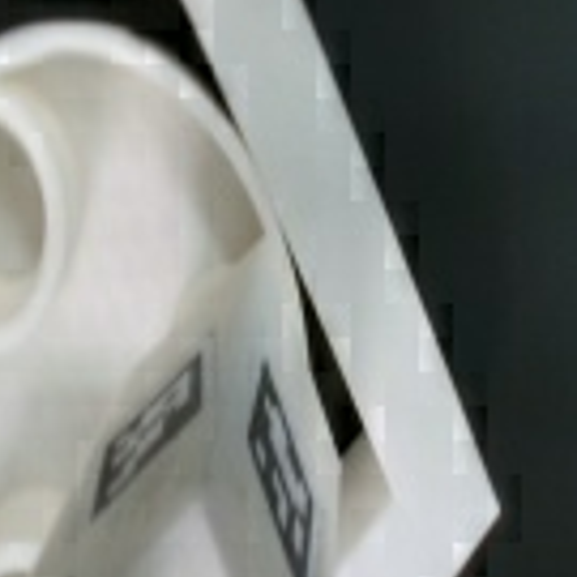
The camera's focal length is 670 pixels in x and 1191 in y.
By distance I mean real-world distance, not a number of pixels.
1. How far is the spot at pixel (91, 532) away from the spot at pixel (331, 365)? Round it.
About 9 centimetres.
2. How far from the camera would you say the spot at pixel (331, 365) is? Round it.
About 18 centimetres.
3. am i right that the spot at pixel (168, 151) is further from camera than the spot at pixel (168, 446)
Yep.
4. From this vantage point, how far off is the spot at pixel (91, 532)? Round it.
About 11 centimetres.
